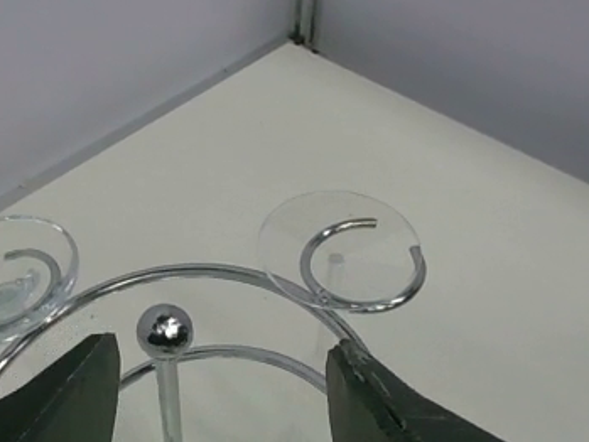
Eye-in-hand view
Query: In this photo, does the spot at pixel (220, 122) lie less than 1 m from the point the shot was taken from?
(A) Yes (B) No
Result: A
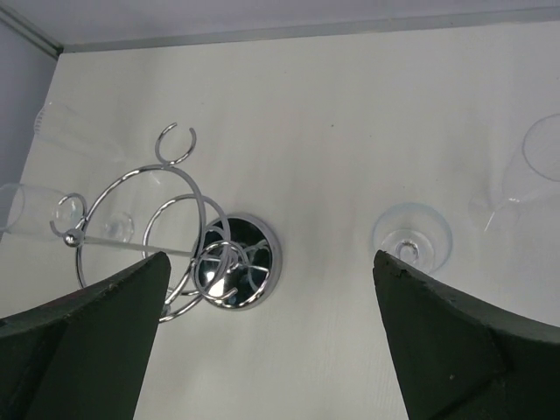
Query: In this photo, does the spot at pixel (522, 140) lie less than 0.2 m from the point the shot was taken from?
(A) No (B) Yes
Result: A
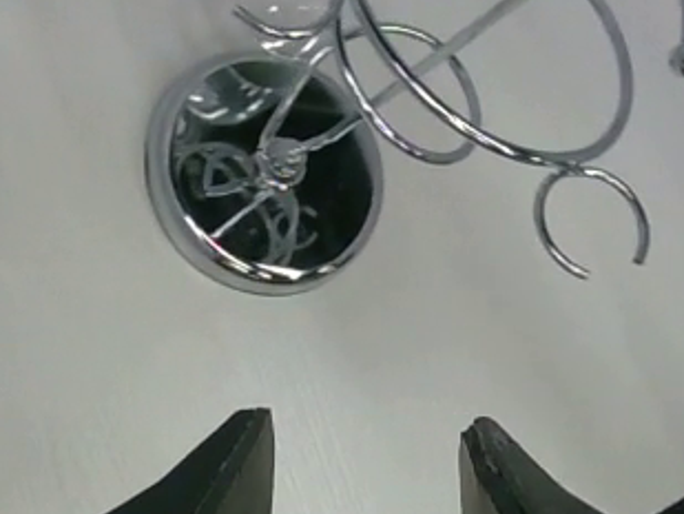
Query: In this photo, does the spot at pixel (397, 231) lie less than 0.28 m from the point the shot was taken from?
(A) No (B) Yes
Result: A
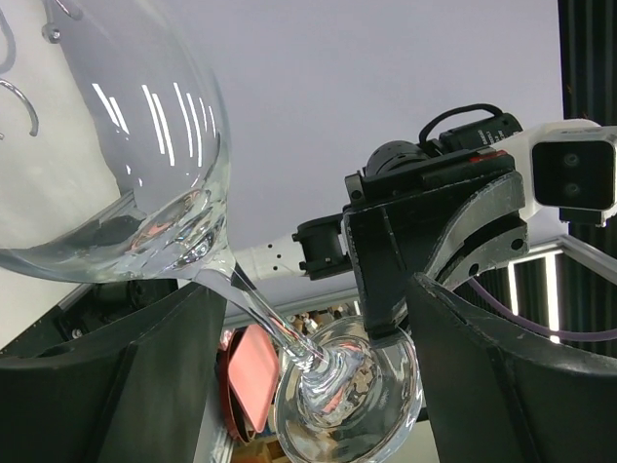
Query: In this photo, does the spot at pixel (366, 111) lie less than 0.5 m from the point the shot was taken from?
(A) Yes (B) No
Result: B
